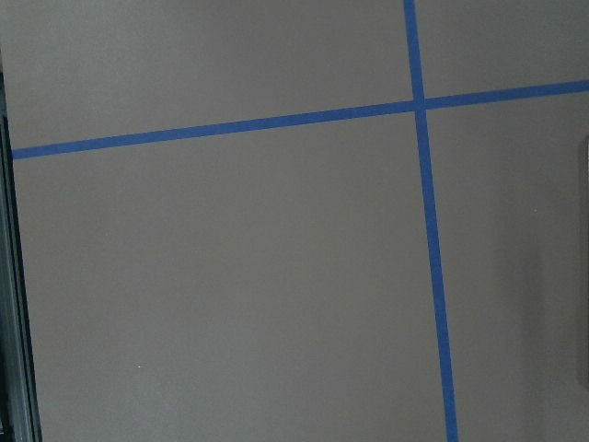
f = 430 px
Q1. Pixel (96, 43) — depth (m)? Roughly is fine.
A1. 0.41

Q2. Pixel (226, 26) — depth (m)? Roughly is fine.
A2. 0.40

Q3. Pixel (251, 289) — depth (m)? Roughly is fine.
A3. 0.41

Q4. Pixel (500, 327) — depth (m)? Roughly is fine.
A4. 0.39

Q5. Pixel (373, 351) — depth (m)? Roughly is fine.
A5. 0.40

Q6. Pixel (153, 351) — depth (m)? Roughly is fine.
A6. 0.41

